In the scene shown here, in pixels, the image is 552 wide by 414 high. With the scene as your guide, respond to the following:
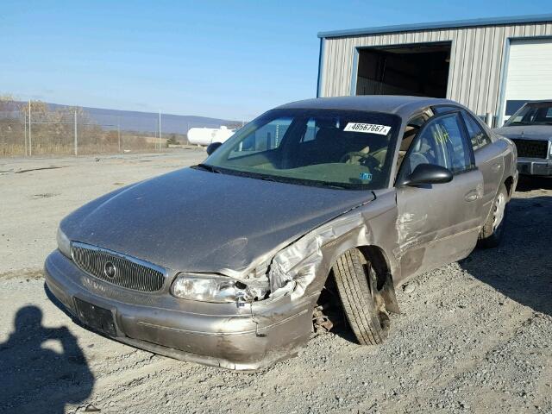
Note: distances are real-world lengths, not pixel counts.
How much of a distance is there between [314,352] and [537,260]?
3.32m

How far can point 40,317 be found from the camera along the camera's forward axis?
12.6 ft

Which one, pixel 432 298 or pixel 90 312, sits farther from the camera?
pixel 432 298

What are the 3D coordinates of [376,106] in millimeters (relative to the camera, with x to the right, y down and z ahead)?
(842, -842, 4422)

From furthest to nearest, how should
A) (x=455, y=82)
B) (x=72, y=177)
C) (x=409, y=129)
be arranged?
(x=455, y=82)
(x=72, y=177)
(x=409, y=129)

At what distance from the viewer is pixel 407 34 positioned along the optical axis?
16.8 metres

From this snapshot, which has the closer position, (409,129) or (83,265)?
(83,265)

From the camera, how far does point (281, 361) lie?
3.06m

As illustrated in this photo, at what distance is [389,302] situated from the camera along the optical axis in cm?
364

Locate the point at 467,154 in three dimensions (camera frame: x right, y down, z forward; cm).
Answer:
(177, -48, 486)

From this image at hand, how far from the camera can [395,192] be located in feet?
12.2

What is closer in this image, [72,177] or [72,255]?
[72,255]

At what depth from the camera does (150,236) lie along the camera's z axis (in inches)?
119

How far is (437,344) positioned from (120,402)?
2.08 metres

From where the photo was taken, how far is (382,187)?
3.68 meters

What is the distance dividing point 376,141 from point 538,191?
24.2 ft

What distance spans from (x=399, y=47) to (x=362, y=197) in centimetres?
1535

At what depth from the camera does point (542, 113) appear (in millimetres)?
10383

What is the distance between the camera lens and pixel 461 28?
1579 centimetres

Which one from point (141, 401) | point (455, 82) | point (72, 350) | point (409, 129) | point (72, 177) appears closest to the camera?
point (141, 401)

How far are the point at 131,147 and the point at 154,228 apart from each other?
26.3m

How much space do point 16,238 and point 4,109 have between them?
63.8 ft

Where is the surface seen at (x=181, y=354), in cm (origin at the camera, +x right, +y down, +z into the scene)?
(-50, 77, 278)
